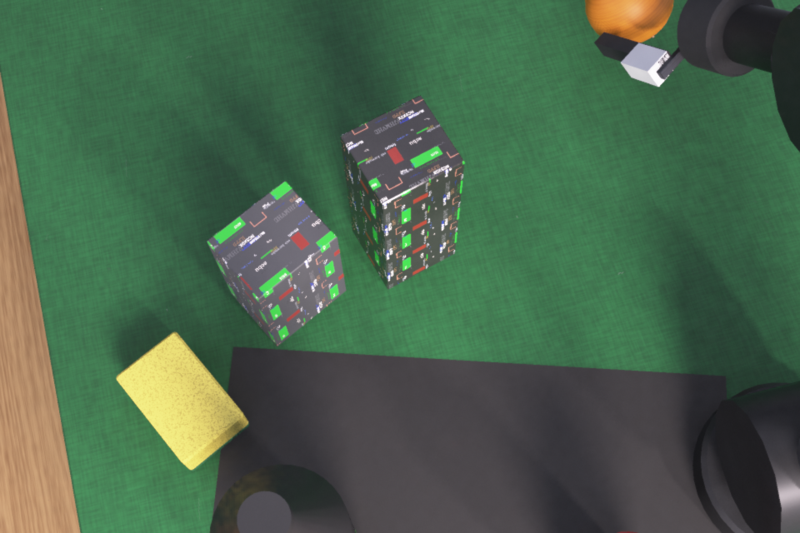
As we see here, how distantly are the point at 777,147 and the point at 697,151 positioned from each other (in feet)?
0.25

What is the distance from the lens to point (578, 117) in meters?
1.03

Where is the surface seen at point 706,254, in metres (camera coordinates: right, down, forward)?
(0.278, -0.011, 0.982)

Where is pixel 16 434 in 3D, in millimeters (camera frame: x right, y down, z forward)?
(-588, 257, 1658)

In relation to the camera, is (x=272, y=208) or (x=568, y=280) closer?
(x=272, y=208)

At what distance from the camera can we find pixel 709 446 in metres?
0.89

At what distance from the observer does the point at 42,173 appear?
1.02 meters

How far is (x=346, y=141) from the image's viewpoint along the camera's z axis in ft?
2.67

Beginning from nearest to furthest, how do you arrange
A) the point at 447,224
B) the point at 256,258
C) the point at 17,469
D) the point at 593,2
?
the point at 256,258 → the point at 447,224 → the point at 593,2 → the point at 17,469

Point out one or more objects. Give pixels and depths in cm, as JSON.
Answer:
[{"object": "sponge", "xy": [182, 401], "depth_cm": 89.7}]

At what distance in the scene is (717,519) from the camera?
879 mm

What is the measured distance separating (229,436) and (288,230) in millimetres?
190

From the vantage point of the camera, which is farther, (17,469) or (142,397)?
(17,469)

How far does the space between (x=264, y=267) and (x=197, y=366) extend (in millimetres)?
123

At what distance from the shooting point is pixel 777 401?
2.591 ft

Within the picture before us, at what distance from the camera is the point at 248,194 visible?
1.01m

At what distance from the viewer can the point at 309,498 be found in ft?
2.12

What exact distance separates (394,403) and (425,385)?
0.03 metres
